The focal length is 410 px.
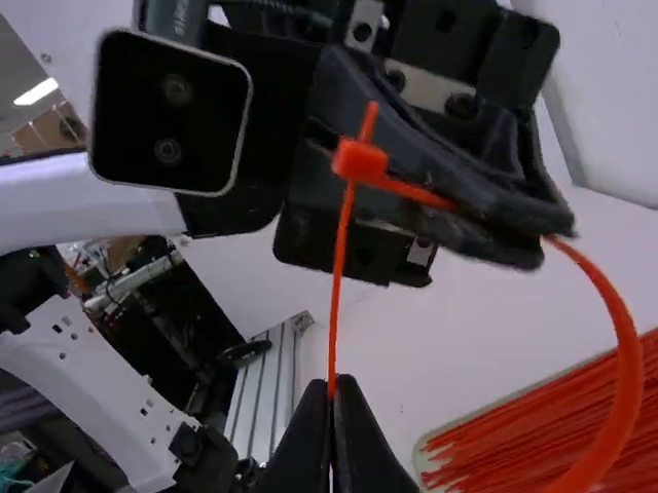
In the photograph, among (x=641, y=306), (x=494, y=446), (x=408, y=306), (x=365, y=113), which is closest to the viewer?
(x=365, y=113)

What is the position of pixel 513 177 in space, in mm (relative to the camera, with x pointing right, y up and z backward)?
(32, 13, -71)

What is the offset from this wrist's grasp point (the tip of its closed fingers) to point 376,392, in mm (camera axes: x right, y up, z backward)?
(70, -180, -515)

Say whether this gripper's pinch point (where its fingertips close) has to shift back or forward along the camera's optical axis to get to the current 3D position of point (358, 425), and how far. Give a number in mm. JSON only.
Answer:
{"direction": "back", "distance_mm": 27}

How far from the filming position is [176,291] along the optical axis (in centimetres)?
192.4

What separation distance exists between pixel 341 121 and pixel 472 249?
55 millimetres

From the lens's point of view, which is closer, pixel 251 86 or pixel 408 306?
pixel 251 86

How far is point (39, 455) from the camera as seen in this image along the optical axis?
214.2 cm

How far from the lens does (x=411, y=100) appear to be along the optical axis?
115 millimetres

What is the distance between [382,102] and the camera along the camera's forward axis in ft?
0.29

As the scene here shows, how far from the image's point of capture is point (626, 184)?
2.323 feet

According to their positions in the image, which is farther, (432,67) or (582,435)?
(582,435)

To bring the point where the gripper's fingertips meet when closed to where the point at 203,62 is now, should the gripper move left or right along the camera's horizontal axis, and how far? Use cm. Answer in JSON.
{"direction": "left", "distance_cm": 3.7}

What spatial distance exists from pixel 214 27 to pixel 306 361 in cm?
71.4

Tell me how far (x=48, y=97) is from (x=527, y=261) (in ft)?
15.49

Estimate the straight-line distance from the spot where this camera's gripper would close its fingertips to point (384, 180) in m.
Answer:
0.05

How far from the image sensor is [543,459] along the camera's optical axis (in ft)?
1.32

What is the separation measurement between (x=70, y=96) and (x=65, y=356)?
23.72 inches

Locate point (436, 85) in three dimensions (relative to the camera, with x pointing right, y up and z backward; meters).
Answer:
(0.030, 0.048, -0.115)

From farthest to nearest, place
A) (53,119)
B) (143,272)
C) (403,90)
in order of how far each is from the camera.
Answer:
(53,119) > (143,272) > (403,90)

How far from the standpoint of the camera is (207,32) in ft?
0.39

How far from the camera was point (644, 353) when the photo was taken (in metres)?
0.44

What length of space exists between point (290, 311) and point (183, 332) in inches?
52.28

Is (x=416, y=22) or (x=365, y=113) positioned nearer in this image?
(x=365, y=113)

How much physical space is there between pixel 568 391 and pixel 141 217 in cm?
46.8

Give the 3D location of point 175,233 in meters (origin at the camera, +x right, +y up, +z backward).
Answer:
(-0.092, 0.010, -0.239)

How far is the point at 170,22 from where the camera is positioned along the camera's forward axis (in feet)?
0.37
